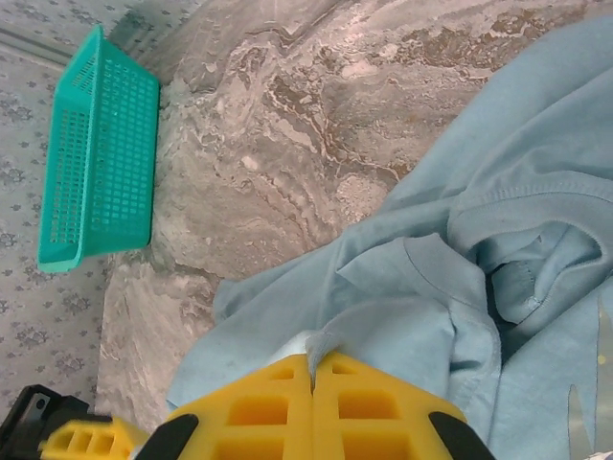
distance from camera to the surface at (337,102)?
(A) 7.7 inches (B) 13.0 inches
(B) 13.0 inches
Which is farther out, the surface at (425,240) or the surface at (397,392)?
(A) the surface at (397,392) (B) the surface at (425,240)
(B) the surface at (425,240)
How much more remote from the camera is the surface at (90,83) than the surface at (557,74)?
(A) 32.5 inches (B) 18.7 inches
(B) 18.7 inches
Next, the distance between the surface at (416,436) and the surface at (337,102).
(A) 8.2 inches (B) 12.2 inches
(B) 12.2 inches
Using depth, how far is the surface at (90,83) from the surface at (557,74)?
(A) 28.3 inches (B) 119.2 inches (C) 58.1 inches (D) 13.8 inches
(A) 28.3 inches
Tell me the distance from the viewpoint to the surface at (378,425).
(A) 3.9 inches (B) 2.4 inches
(B) 2.4 inches
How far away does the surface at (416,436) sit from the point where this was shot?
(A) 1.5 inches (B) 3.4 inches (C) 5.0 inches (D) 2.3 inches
(D) 2.3 inches
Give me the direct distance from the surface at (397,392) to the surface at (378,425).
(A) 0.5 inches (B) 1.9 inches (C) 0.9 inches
(A) 0.5 inches
